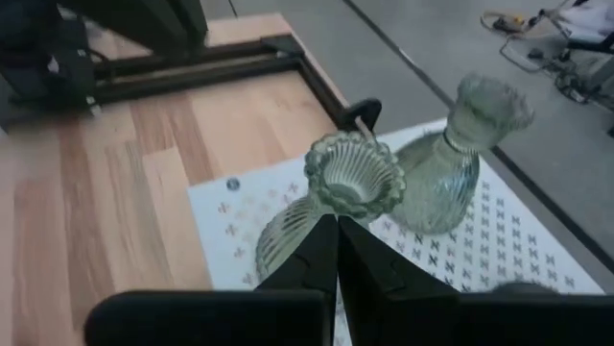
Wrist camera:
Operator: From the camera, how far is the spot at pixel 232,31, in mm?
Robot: Somewhere near 571 mm.
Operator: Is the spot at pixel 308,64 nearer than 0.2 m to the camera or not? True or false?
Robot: false
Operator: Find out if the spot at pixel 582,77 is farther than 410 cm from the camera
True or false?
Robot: false
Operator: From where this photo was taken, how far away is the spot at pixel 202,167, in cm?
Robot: Depth: 39.6 cm.
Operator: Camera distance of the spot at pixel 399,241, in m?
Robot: 0.203 m, roughly.
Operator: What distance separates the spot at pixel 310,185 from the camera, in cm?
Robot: 11.8 cm.
